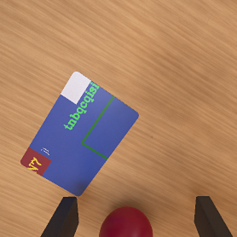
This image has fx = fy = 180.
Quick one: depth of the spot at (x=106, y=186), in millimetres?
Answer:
Roughly 150 millimetres.
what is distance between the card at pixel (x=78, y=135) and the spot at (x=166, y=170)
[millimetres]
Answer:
Around 72 millimetres.
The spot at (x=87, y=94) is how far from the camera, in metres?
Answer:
0.13 metres, roughly.
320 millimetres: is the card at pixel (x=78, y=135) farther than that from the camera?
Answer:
no
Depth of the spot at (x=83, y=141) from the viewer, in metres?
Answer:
Around 0.14 metres.
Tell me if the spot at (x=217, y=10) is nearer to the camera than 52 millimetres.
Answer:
no
